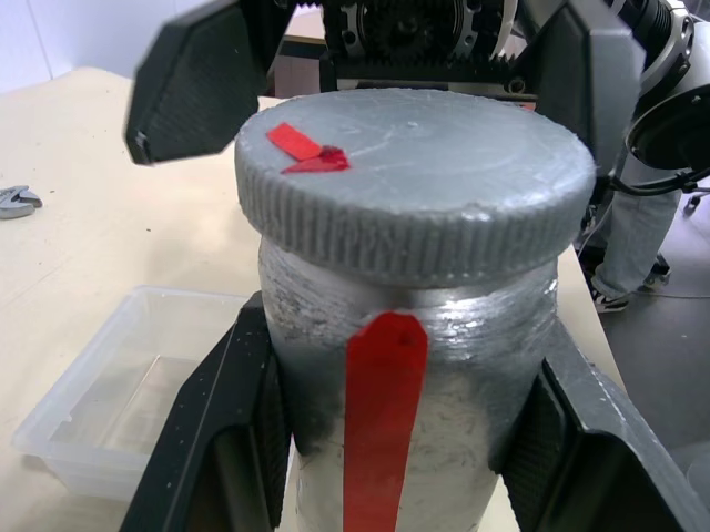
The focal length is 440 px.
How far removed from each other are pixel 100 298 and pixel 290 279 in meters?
0.31

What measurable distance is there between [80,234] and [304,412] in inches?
14.91

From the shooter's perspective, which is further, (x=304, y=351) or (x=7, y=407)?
(x=7, y=407)

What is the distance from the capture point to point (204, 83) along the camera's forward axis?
0.283 feet

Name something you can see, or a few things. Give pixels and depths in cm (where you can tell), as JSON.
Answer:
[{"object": "jar", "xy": [406, 417], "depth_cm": 5.9}, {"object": "clear box", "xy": [133, 387]}, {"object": "ribbed grey lid", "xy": [417, 183]}]

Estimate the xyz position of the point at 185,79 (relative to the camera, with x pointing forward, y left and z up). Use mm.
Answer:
(81, 32, 36)

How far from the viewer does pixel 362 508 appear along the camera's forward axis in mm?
70

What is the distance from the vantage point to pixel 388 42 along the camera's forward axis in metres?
0.13

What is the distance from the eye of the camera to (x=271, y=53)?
0.11 metres

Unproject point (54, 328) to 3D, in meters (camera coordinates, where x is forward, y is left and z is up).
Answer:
(0.282, 0.198, -0.040)

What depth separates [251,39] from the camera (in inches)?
3.97

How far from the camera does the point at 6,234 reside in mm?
353

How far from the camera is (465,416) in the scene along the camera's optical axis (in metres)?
0.06

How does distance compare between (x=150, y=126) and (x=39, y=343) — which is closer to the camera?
(x=150, y=126)

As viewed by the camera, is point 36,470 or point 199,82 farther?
point 36,470

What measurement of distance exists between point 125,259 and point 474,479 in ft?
1.14

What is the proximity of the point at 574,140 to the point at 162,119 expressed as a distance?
0.226 feet

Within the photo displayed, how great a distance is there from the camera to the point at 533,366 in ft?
0.21
